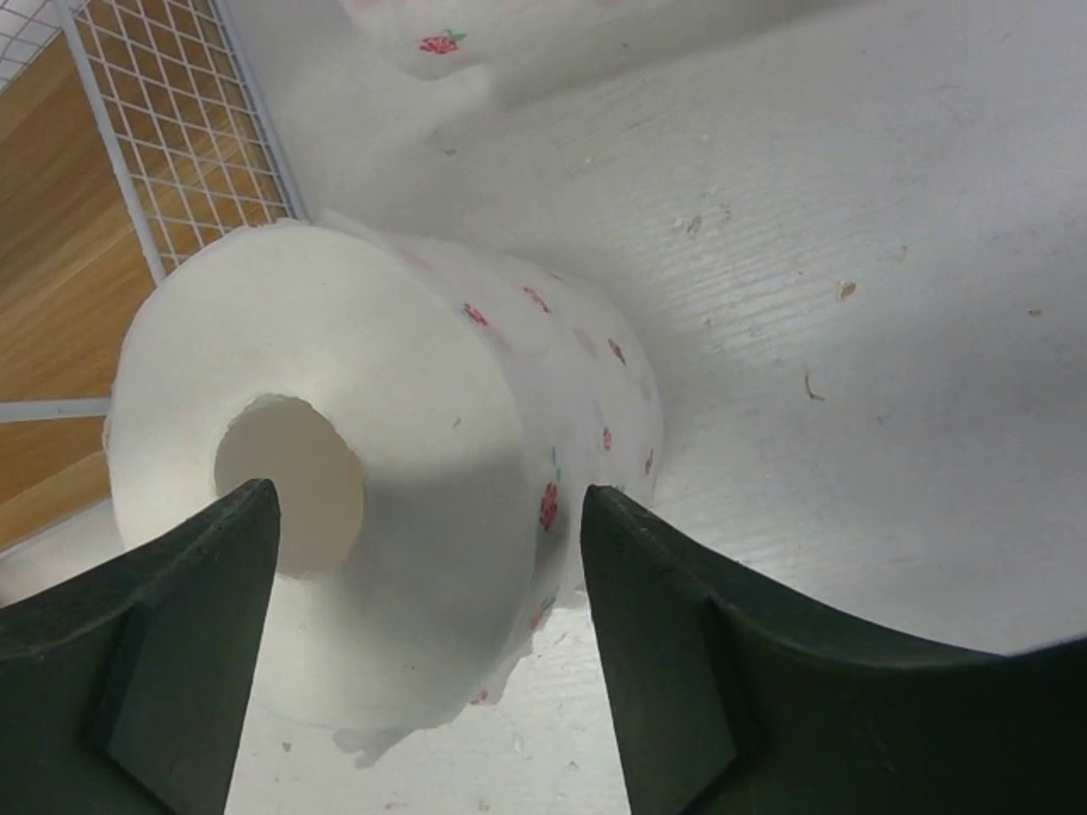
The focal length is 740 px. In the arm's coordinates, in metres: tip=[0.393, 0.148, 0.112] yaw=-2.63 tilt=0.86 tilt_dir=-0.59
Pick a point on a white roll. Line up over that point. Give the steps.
White roll: pixel (442, 425)
Where the gripper would land: (428, 496)
Gap right in the picture ≈ 0.008 m
Gap up in the picture ≈ 0.016 m
Picture right, in the arm's axes = (cos(yaw), sin(yaw)) = (cos(-2.63), sin(-2.63)) = (-0.872, -0.490)
Picture up, in the arm's axes = (-sin(yaw), cos(yaw)) = (0.490, -0.872)
Move = gap right × picture right + gap up × picture up = 0.008 × (-0.872, -0.490) + 0.016 × (0.490, -0.872) = (0.001, -0.018) m
New position = tip + move = (0.393, 0.148) + (0.001, -0.018) = (0.394, 0.130) m
Length of the move = √(0.001² + (-0.018)²) = 0.018 m
Lined up before moving (within 0.02 m)? 0.018 < 0.02, so yes
